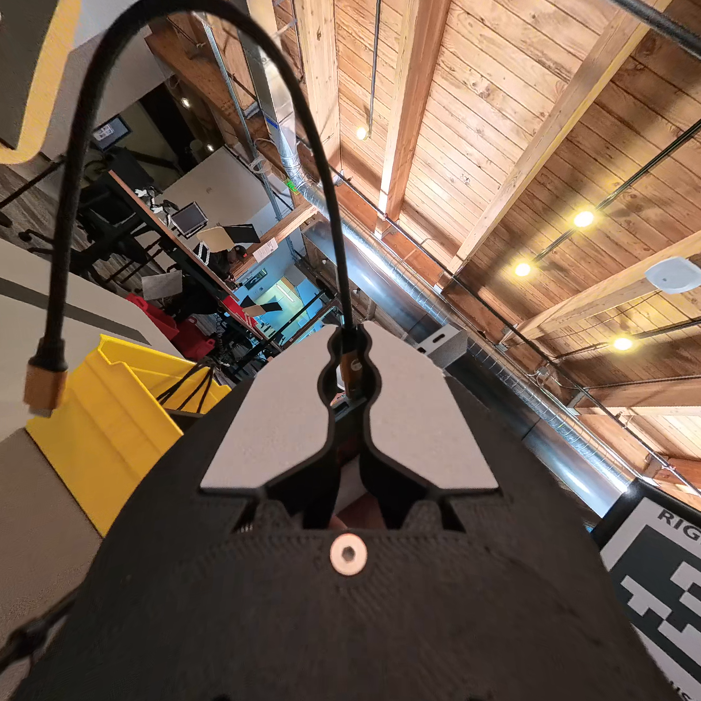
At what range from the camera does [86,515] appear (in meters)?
0.241

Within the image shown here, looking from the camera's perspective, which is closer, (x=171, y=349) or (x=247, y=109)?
(x=171, y=349)

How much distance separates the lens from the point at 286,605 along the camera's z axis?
4.3 cm

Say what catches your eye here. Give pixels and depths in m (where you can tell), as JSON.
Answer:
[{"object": "copper-coloured plug", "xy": [351, 370], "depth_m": 0.141}, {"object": "yellow bin", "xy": [102, 436], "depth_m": 0.248}, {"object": "slot port", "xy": [440, 338], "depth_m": 0.171}, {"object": "short black braided usb cable", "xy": [312, 131]}]

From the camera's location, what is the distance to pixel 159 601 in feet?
0.144

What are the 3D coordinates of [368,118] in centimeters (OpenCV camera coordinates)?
(21.3, -279.9, 354.2)

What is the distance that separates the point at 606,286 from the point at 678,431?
89.41 inches

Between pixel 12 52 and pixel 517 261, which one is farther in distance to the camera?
pixel 517 261

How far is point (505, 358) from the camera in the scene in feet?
12.892

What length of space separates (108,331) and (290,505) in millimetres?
627

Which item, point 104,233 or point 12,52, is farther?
point 104,233

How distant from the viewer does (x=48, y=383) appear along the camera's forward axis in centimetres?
11.2

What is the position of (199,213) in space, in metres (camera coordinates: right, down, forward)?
(-1.608, -1.460, 3.125)

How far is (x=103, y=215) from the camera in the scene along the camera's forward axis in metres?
2.433

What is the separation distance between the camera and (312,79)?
3215 mm

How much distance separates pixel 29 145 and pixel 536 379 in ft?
16.284

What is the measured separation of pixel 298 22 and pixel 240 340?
3.699 m

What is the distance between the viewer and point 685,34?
3.851 feet
